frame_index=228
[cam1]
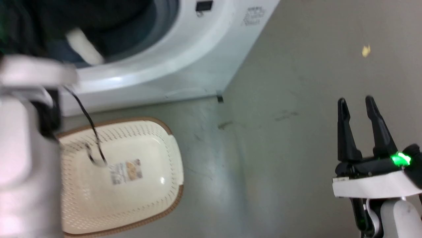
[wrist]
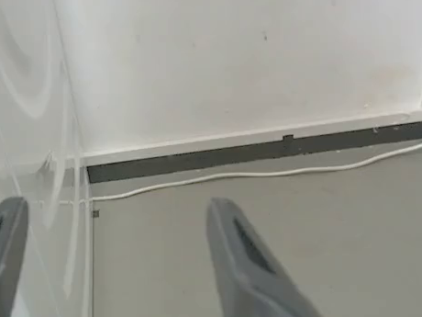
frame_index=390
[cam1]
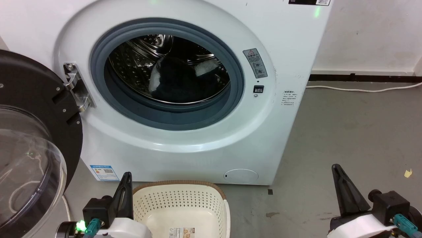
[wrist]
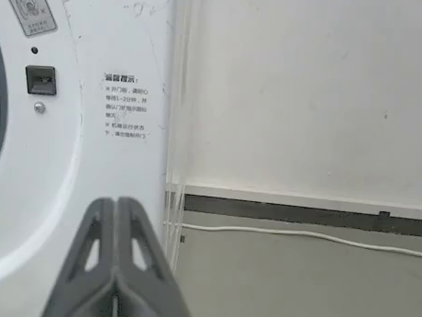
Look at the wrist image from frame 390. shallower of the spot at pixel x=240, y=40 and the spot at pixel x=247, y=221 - The spot at pixel x=240, y=40.
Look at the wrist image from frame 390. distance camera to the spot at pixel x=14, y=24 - 30.2 centimetres.
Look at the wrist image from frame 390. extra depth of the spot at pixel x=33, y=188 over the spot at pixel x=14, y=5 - 7.0 centimetres.
